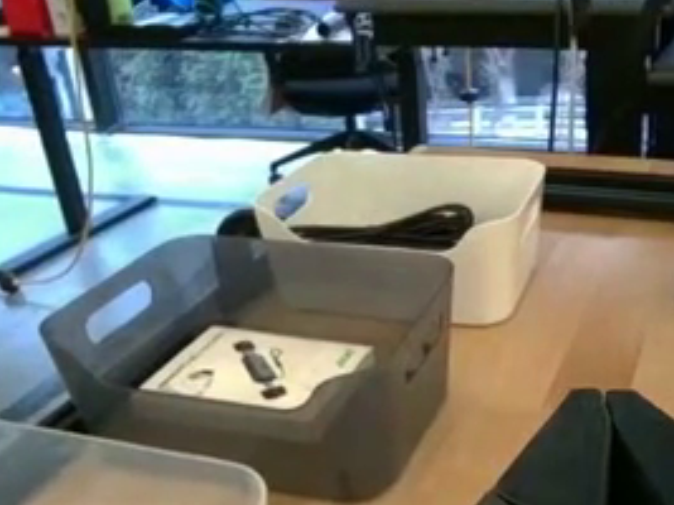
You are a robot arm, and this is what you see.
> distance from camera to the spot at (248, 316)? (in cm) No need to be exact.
58 centimeters.
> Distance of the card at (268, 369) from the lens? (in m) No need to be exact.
0.50 meters.
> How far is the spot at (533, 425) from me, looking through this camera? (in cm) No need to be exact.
45 centimeters.
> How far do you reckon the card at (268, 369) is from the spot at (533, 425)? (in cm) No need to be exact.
16 centimeters.
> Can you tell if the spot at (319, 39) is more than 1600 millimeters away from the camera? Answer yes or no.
Yes.
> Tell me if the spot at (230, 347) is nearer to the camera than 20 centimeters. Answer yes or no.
No.
